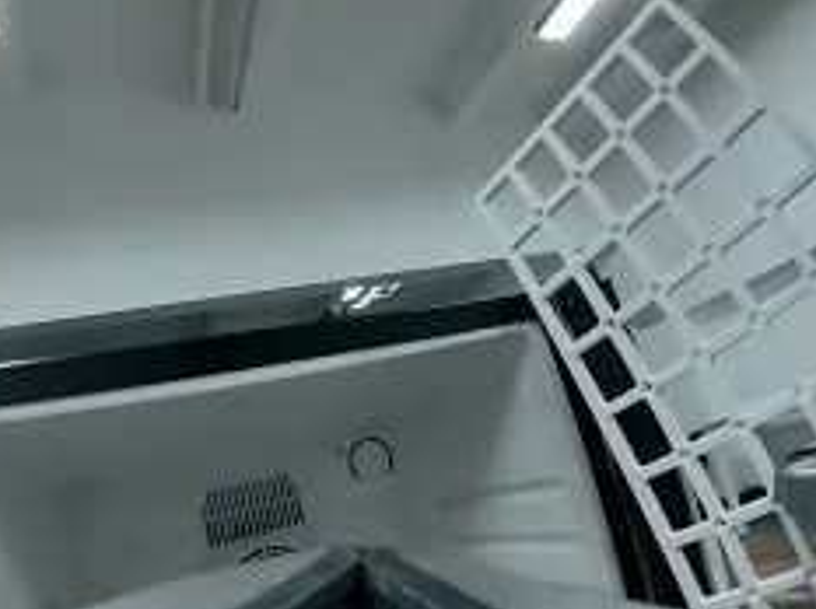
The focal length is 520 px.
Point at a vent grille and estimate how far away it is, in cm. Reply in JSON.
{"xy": [250, 509], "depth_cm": 44.3}
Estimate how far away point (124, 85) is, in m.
2.94
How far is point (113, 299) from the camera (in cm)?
265.4
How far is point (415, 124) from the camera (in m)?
3.60
